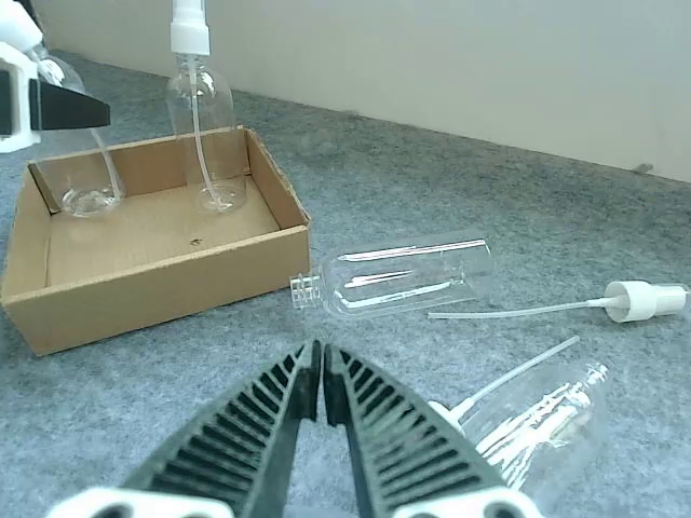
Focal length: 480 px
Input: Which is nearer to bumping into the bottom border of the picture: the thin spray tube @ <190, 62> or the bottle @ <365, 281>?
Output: The bottle
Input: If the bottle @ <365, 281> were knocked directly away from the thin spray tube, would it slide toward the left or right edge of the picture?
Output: Right
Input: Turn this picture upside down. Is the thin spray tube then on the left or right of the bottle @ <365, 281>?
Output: Right
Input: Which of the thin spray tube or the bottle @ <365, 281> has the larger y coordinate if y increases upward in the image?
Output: The thin spray tube
